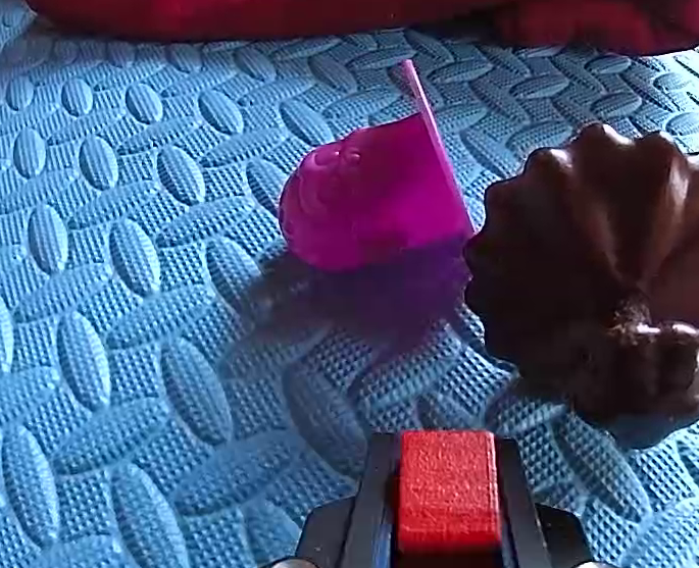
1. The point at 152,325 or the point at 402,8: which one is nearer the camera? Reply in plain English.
The point at 152,325 is closer to the camera.
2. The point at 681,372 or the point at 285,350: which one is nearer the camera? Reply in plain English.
The point at 681,372 is closer to the camera.
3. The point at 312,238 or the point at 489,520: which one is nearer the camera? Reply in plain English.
The point at 489,520 is closer to the camera.
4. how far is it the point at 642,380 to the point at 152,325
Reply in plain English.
approx 11.3 cm
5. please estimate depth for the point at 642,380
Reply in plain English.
Roughly 8.6 cm from the viewpoint.
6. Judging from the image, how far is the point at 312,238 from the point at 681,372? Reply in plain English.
I get 8.9 cm.
